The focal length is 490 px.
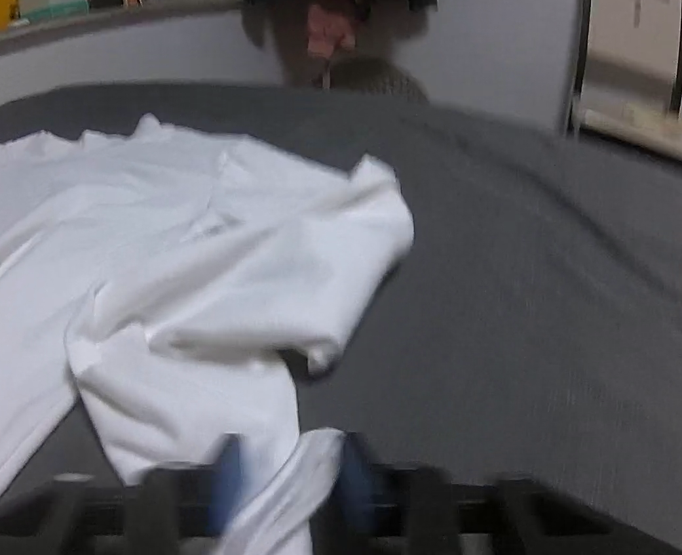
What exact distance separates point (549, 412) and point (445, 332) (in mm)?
69

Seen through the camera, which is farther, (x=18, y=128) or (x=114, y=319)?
(x=18, y=128)

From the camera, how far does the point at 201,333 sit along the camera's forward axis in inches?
7.72

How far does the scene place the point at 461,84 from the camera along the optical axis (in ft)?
5.482

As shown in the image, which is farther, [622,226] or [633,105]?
[633,105]

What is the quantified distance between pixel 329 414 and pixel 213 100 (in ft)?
1.882

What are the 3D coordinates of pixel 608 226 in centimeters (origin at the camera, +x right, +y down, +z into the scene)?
(22.6, -4.8, 37.0)

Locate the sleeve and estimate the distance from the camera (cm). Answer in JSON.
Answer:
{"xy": [219, 374], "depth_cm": 18.9}

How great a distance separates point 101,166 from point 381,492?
0.420m

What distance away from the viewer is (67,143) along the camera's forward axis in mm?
476

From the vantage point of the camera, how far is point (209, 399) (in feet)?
0.576

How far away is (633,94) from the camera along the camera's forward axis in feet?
4.537

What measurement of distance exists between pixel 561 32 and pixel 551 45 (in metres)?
0.064

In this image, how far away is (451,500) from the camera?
81 millimetres

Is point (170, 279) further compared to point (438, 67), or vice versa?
point (438, 67)

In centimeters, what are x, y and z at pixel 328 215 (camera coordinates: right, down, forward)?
(-0.7, -3.7, 29.3)

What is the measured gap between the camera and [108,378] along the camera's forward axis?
0.173 m

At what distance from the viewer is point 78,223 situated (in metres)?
0.310
